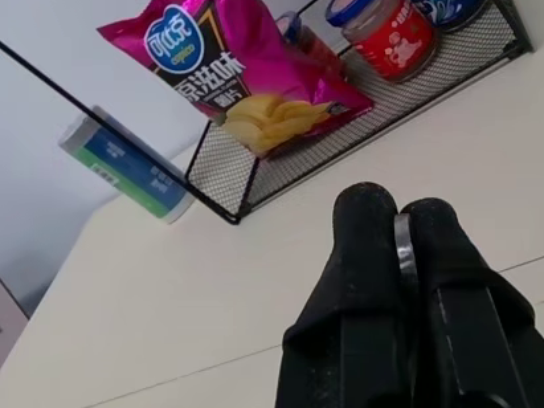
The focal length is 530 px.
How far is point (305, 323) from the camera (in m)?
0.066
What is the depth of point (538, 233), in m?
0.250
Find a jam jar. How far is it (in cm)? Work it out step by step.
Position in the image: (371, 11)
Opposite edges: (357, 50), (409, 0)
Size in pixels = sqrt((409 - 357)**2 + (50 - 0)**2) = 72 px
Real size ~ 5.4 cm
Depth = focal length * real size / size in pixels = 530 * 5.4 / 72 = 39.8 cm
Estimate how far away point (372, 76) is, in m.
0.482
